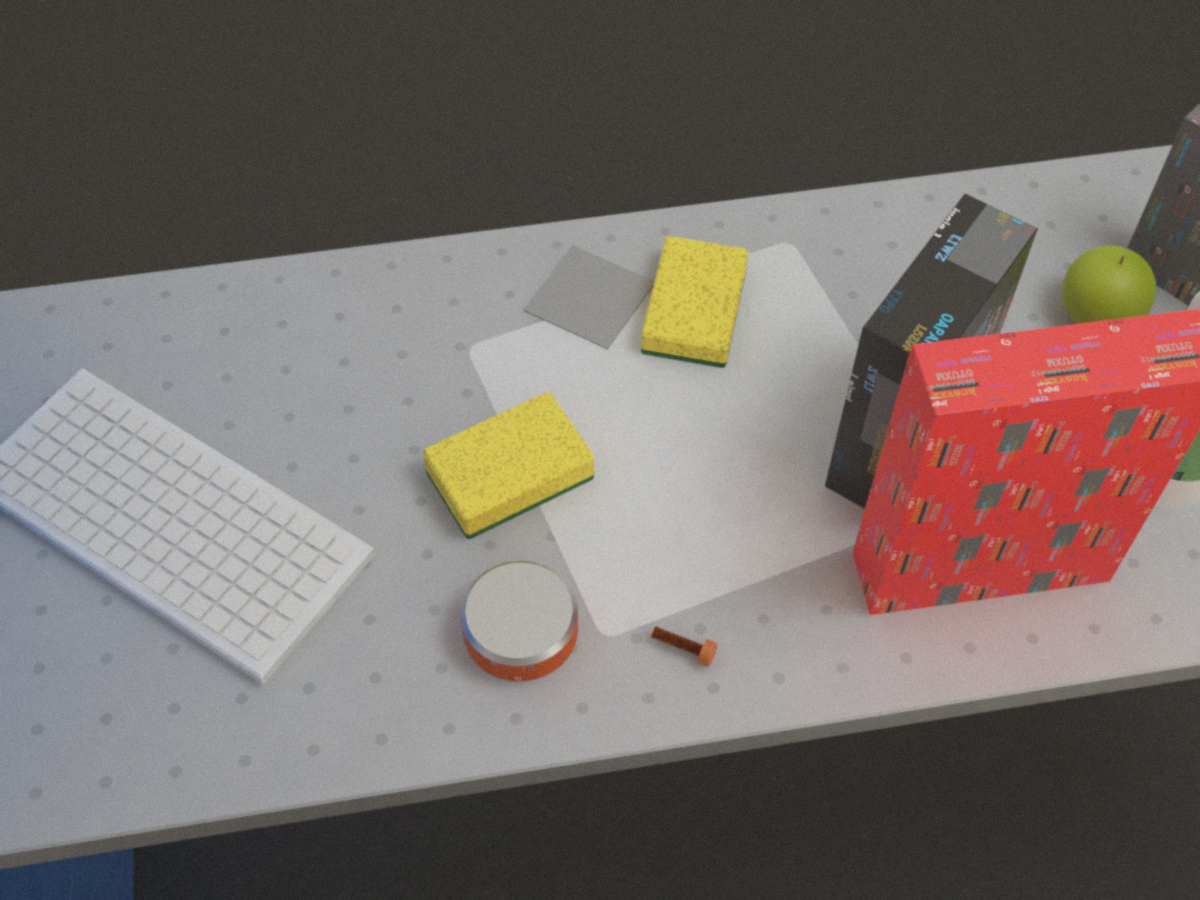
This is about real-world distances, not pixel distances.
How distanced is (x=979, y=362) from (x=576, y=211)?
1.286m

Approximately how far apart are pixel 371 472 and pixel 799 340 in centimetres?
37.0

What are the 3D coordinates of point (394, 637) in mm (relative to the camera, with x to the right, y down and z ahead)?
(-151, 138, 1145)

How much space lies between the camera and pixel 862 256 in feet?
4.420

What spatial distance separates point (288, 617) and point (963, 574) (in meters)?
0.491

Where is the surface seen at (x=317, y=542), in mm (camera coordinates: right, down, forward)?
(-213, 70, 1169)

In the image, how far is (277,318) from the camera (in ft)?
4.288

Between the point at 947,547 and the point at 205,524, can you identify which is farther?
the point at 205,524

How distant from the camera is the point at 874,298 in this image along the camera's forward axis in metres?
1.322

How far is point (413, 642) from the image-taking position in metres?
1.143

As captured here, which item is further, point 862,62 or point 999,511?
point 862,62

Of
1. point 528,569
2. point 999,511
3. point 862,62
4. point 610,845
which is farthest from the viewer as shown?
point 862,62

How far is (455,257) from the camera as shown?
1.344 m

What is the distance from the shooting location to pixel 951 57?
2.357 metres

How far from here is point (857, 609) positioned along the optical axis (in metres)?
1.160

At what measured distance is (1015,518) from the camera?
1.063 metres

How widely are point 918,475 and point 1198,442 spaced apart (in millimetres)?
272
